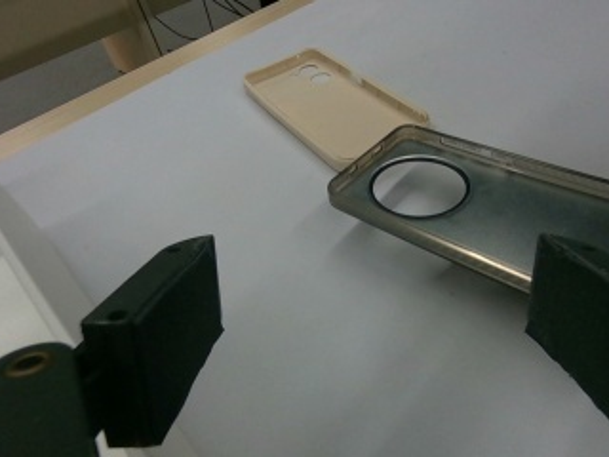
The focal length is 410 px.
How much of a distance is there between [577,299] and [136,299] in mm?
83

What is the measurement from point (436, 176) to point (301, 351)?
142 millimetres

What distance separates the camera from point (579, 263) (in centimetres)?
7.7

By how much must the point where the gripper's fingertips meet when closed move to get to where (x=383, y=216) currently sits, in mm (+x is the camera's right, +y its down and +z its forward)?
(21, -14, 98)

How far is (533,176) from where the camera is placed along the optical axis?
205 millimetres

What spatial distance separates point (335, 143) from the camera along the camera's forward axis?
30.1cm

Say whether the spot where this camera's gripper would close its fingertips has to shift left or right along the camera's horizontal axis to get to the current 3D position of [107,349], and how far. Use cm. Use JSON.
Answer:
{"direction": "left", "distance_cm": 5.1}

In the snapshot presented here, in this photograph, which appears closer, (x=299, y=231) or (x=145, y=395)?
(x=145, y=395)

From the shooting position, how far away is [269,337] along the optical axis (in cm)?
20.5

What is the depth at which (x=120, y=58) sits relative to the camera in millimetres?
1973

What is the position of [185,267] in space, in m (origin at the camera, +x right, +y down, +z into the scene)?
(-0.024, 0.008, 0.086)

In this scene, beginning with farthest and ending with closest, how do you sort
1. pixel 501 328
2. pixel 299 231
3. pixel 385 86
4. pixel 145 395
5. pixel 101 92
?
pixel 101 92 > pixel 385 86 > pixel 299 231 > pixel 501 328 > pixel 145 395

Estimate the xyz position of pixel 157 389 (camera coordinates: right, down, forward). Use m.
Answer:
(-0.025, 0.028, 0.073)

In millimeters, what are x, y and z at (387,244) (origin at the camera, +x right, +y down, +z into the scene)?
(47, 9, 231)

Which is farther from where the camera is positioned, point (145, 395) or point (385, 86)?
point (385, 86)

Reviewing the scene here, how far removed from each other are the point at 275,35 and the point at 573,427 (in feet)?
1.436

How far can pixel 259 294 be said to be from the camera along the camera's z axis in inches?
8.82

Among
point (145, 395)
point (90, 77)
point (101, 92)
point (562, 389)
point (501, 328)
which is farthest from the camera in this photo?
point (90, 77)

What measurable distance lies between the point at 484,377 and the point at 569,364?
0.335ft

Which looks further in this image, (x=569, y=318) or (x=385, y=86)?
(x=385, y=86)

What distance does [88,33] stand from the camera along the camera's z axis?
59.51 inches

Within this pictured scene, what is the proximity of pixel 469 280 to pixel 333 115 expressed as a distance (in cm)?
17.8

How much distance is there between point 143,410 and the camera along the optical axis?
71 millimetres

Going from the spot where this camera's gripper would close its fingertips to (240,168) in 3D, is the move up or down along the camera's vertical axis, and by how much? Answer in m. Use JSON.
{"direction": "up", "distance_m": 0.050}

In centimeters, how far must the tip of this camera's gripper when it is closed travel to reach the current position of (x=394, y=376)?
9.2

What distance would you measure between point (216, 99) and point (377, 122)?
0.153 metres

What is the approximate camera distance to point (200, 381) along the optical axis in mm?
196
